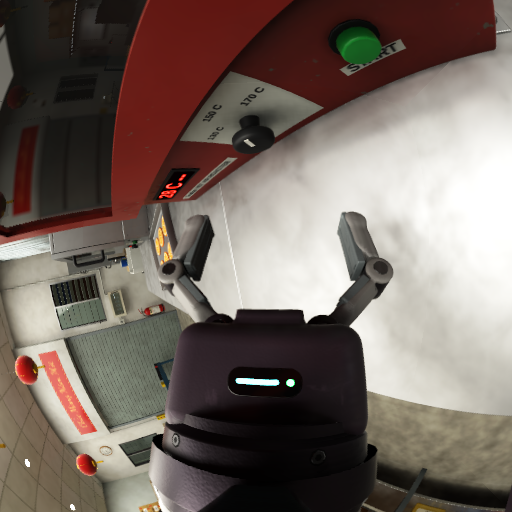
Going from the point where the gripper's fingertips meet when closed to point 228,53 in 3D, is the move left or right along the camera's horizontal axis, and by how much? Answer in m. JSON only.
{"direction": "left", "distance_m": 0.021}

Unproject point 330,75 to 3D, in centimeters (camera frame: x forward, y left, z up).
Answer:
(9.9, -4.6, 11.1)

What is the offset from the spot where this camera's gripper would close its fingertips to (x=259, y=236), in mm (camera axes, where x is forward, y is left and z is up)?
(136, 6, 4)

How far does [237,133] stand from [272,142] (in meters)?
0.027

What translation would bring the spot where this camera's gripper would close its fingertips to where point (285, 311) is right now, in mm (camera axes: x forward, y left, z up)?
(-52, 1, -36)

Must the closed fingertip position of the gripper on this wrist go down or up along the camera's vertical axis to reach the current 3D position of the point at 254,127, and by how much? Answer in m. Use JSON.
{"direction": "up", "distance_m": 0.069}

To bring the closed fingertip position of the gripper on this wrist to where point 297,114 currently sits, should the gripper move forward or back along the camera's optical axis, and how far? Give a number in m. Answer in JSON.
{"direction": "forward", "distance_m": 0.029}

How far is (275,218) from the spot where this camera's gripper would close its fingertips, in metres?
0.111

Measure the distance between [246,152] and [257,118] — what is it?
2.8 cm

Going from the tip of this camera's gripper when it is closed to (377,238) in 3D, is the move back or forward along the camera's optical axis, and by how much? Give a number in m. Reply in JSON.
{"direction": "forward", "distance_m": 0.025}

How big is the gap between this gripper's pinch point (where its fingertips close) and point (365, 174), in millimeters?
84

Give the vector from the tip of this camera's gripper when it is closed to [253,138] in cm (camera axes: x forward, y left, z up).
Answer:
(1.8, 1.2, 6.1)

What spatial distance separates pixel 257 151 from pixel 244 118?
1.12 inches

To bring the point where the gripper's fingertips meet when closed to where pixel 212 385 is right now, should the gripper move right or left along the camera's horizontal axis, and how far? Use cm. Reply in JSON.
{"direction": "left", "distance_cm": 2.1}

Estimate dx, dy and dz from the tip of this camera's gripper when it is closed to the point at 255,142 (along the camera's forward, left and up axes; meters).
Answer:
(0.024, 0.011, 0.062)

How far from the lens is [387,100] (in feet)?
0.357

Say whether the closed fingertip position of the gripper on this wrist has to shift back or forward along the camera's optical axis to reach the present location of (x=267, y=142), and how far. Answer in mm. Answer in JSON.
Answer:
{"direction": "forward", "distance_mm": 27}

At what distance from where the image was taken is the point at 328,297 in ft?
0.623

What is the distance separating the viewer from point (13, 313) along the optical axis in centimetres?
215.8

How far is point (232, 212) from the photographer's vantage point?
292 mm
